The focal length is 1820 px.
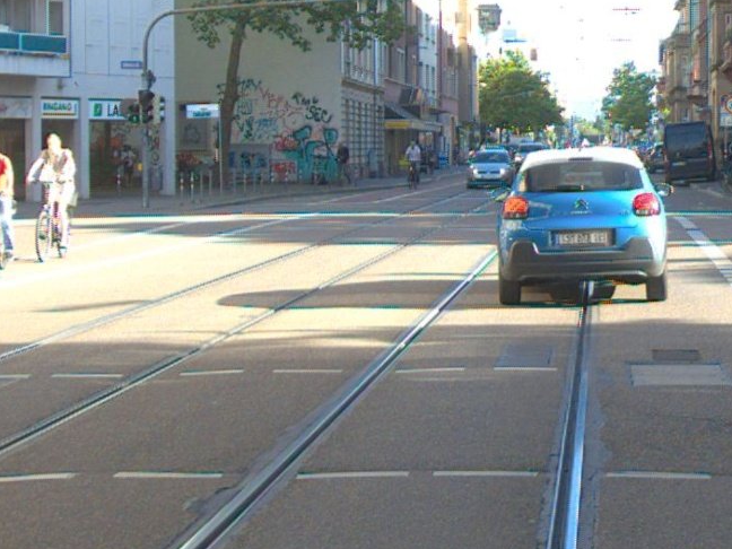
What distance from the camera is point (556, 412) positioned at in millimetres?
10670

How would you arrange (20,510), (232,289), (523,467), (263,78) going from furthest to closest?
(263,78), (232,289), (523,467), (20,510)

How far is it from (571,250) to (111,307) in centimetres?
484

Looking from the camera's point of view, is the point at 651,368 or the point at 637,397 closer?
the point at 637,397

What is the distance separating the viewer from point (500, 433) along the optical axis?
9961mm

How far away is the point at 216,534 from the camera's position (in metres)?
7.62

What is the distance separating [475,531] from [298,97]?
73081mm

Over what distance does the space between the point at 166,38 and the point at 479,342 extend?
51836 mm

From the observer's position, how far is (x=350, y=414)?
35.9 feet

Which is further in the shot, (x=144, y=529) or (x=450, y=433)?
(x=450, y=433)

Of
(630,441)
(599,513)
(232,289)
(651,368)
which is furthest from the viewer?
(232,289)

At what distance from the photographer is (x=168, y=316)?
1770 cm

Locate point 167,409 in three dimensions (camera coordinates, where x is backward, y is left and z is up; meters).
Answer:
(-11.40, 1.18, -0.77)

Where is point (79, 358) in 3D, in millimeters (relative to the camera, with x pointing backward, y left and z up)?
(-14336, 2141, -591)

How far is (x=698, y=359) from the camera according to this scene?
43.4ft

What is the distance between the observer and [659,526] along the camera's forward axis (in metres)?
7.47

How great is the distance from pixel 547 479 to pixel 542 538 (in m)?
1.20

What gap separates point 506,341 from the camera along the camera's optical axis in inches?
573

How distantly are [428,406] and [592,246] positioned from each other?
635cm

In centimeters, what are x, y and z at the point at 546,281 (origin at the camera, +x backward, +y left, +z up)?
(-1791, -175, -7)

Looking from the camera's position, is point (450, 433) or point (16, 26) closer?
point (450, 433)

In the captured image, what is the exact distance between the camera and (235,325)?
55.3ft

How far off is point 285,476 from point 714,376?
4.14 metres
